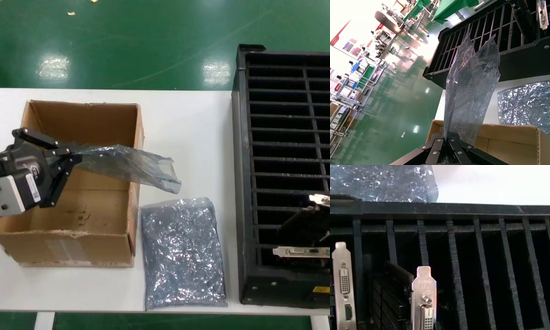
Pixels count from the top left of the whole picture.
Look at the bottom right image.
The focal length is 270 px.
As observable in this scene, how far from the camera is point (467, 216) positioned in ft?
1.137

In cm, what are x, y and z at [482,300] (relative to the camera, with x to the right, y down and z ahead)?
(5.2, 6.5, 35.3)

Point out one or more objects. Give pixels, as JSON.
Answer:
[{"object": "card", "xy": [422, 321]}]

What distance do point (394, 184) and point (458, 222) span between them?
0.501ft

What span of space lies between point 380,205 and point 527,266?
0.721 feet

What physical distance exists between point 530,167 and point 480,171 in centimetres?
12.6

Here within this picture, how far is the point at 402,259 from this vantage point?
343 mm

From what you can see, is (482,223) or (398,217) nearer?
(398,217)

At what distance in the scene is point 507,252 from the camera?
37.6 cm

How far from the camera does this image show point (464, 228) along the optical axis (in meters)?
0.360

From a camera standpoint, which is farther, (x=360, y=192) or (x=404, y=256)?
(x=360, y=192)

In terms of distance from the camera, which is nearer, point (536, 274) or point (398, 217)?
point (398, 217)

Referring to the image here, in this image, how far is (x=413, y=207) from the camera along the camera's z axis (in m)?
0.310

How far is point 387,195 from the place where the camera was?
17.36 inches

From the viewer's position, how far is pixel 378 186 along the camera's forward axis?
1.444 ft

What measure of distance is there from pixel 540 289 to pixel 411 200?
0.233 metres

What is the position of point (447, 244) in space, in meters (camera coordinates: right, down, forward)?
(0.009, -0.004, 0.348)

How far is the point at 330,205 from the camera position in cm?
27.2
